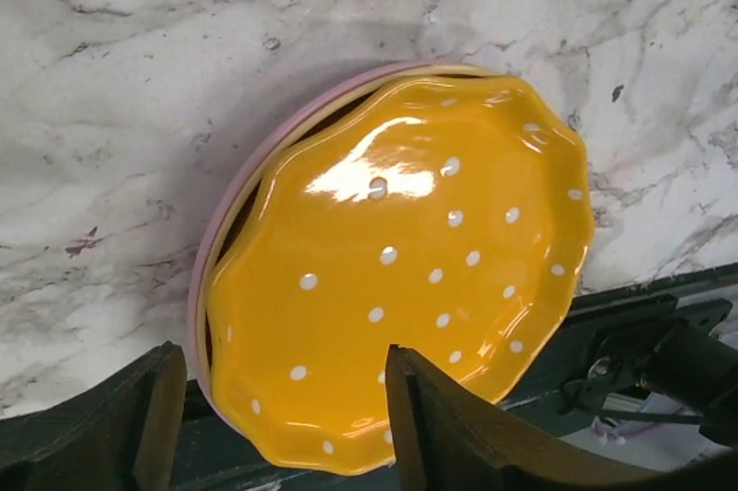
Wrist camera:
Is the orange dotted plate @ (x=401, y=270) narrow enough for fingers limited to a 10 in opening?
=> yes
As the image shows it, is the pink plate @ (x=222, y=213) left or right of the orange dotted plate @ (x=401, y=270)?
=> left
